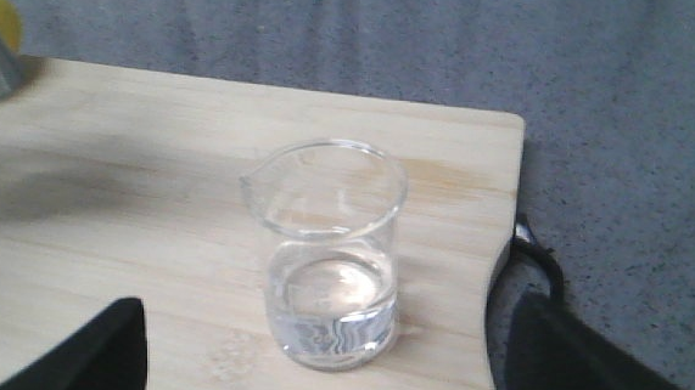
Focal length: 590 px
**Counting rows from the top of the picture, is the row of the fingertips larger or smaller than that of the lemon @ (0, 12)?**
Larger.

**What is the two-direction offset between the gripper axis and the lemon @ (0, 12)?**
Left 19.5cm, up 3.6cm.

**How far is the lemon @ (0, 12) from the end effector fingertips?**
33.4cm.

